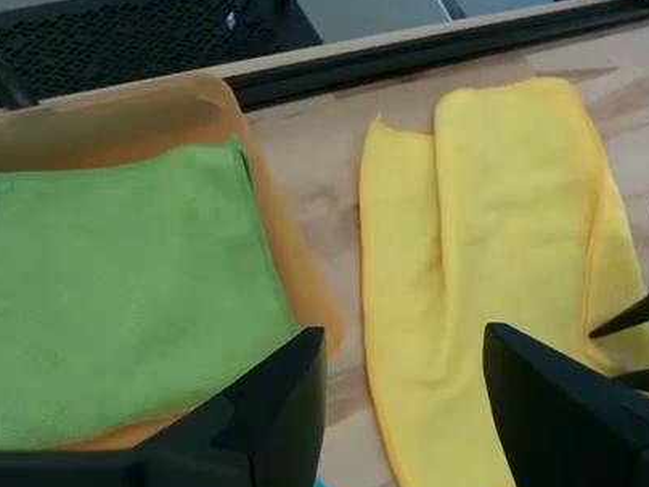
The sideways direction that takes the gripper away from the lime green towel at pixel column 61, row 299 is right.
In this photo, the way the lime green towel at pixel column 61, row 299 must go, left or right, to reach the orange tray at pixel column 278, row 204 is right.
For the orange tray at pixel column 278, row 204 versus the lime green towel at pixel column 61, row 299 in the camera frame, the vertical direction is up.
